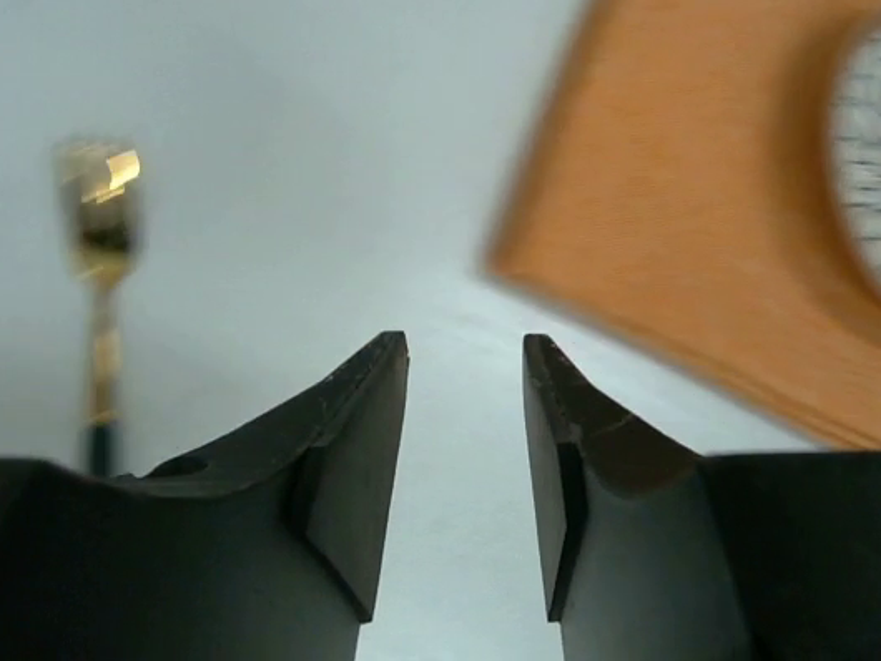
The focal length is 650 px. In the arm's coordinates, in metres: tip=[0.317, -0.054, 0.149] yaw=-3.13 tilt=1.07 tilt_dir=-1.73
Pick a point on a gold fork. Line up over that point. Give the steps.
Gold fork: pixel (102, 254)
Where the gripper would land: (391, 355)
Error right in the image ≈ -0.113 m
Error up in the image ≈ 0.038 m
Image right, in the arm's axes = (cos(yaw), sin(yaw)) = (cos(-3.13), sin(-3.13)) = (-1.000, -0.012)
Image up, in the arm's axes = (-sin(yaw), cos(yaw)) = (0.012, -1.000)
Move = error right × image right + error up × image up = -0.113 × (-1.000, -0.012) + 0.038 × (0.012, -1.000) = (0.113, -0.037) m
New position = tip + move = (0.317, -0.054) + (0.113, -0.037) = (0.430, -0.091) m
Length of the move = √(0.113² + (-0.037)²) = 0.119 m
Lined up already (within 0.02 m)? 0.119 ≥ 0.02, so no
